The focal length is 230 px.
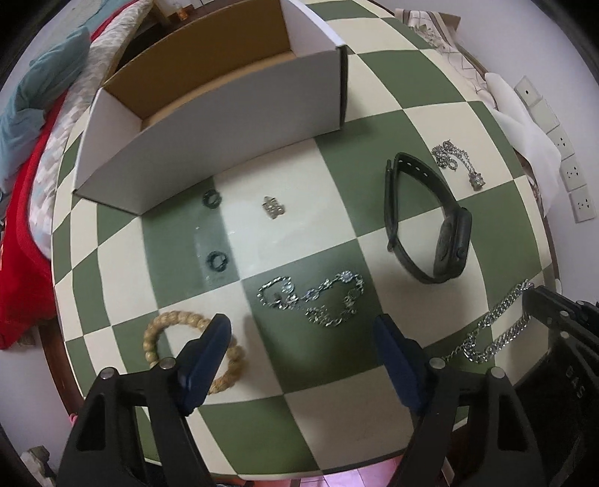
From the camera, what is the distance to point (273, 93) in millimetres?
94

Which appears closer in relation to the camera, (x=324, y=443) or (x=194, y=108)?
(x=194, y=108)

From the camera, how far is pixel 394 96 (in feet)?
0.459

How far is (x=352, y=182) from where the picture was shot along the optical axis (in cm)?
13.8

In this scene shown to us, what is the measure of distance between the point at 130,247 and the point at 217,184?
0.319 ft

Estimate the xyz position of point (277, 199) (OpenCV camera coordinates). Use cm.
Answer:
(-1.5, -3.5, 14.3)

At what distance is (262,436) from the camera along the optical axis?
129mm

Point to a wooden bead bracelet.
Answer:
(164, 330)

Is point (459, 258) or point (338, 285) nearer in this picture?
point (459, 258)

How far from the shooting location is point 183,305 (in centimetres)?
14.5

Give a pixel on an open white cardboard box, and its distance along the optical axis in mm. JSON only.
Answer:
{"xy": [210, 149], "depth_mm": 122}

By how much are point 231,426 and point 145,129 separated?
20.0 cm

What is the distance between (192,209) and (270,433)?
0.568ft

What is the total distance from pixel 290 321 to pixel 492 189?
0.176 metres

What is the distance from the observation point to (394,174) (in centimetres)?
11.9

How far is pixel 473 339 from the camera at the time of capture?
0.385 ft

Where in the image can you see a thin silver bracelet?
[312,293]

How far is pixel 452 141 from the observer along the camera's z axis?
0.429ft

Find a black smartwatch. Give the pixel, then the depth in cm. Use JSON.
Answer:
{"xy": [422, 221], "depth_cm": 13.0}

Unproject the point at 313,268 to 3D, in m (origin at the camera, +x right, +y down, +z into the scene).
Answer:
(0.007, 0.008, 0.136)

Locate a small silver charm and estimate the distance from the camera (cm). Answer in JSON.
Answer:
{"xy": [273, 208], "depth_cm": 14.0}

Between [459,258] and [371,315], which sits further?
[371,315]

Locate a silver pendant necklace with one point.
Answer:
(477,181)
